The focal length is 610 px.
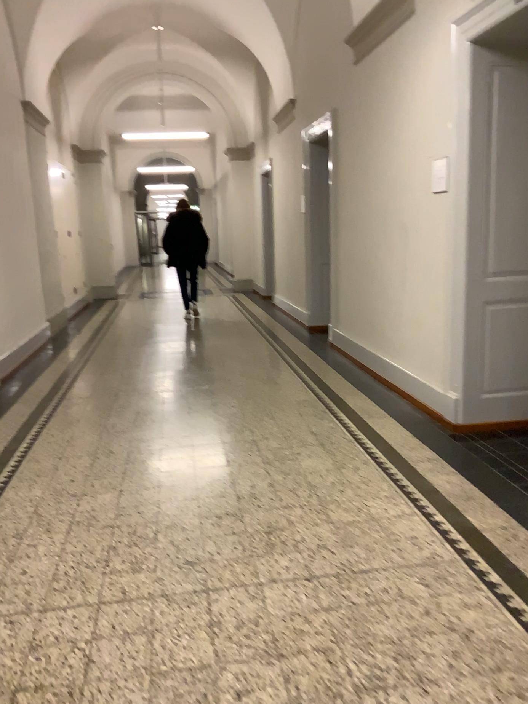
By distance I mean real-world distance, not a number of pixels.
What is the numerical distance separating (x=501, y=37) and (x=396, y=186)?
1.33 m

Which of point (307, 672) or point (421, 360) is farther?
point (421, 360)

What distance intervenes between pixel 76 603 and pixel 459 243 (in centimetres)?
285

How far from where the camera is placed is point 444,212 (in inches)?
150

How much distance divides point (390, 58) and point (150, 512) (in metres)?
3.70

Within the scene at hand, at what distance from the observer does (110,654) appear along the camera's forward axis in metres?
1.97

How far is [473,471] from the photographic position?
3284 mm

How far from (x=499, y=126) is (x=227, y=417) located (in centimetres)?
256

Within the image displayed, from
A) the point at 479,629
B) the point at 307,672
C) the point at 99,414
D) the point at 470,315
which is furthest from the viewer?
the point at 99,414

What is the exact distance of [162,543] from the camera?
2.66 m

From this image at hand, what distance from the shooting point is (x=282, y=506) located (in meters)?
2.97

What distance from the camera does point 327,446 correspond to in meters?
3.74

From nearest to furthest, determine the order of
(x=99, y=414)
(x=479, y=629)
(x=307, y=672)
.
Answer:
(x=307, y=672) < (x=479, y=629) < (x=99, y=414)

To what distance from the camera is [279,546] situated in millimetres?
2597

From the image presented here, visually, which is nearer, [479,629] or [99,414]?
[479,629]

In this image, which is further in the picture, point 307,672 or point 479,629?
point 479,629

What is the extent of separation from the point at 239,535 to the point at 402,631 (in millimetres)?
892

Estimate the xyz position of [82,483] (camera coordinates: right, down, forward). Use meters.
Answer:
(-0.99, 0.71, 3.32)

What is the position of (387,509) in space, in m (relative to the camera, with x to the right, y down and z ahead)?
(0.59, 0.75, 2.90)

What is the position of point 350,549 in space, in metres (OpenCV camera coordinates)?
(0.36, 0.83, 2.56)

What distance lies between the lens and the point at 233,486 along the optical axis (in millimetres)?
3218

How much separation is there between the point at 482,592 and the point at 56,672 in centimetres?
149

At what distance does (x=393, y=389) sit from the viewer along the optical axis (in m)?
4.84
